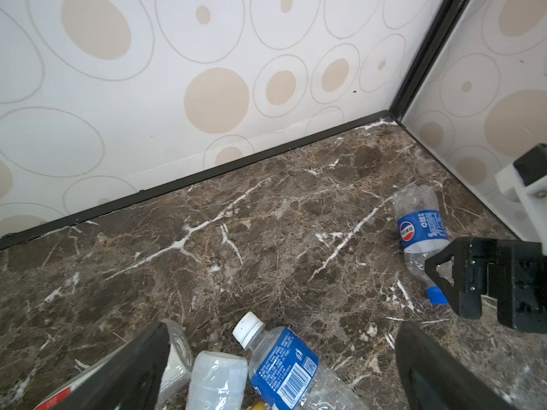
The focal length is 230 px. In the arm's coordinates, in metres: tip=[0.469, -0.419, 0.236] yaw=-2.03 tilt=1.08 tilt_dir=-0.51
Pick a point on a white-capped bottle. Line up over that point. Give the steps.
White-capped bottle: at (282, 369)
Spot straight below the gripper: (267, 359)
Gap right in the picture ≈ 0.014 m
Gap up in the picture ≈ -0.008 m
Picture right, in the arm's axes = (cos(yaw), sin(yaw)) = (cos(-2.03), sin(-2.03)) = (-0.443, -0.896)
Picture up, in the arm's axes = (-sin(yaw), cos(yaw)) = (0.896, -0.443)
Move = gap right * picture right + gap up * picture up = 0.014 * (-0.443, -0.896) + (-0.008) * (0.896, -0.443) = (-0.013, -0.009) m
Target = tip + move = (0.469, -0.419) + (-0.013, -0.009) = (0.456, -0.428) m
Length of the move = sqrt((-0.013)^2 + (-0.009)^2) = 0.016 m
Already lined up (within 0.02 m)? 0.016 < 0.02, so yes
